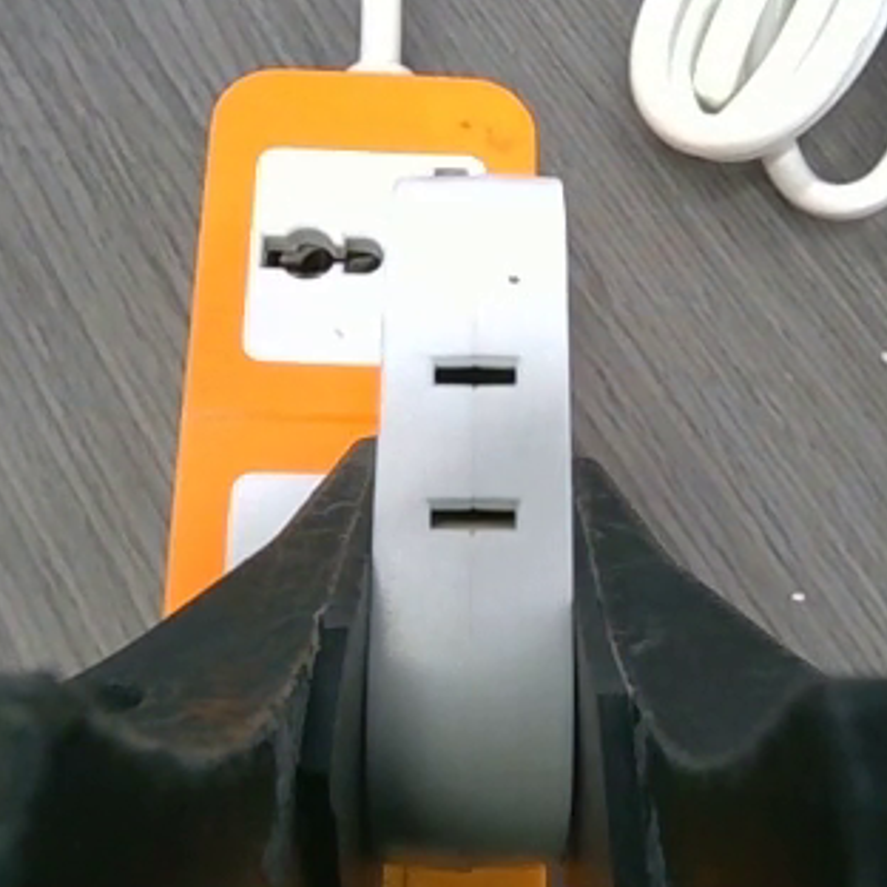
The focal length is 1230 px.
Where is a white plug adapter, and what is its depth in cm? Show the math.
Pixel: (470, 422)
Edges: (466, 854), (475, 177)
Apparent size = sqrt((475 - 466)**2 + (854 - 177)**2) = 677 px
Physical size ~ 5.9 cm
Depth = focal length * physical size / apparent size = 1230 * 5.9 / 677 = 10.7 cm
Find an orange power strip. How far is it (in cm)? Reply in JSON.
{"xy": [302, 194], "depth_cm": 16.8}
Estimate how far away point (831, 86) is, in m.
0.183
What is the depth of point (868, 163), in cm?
21.2
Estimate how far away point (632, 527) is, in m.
0.116
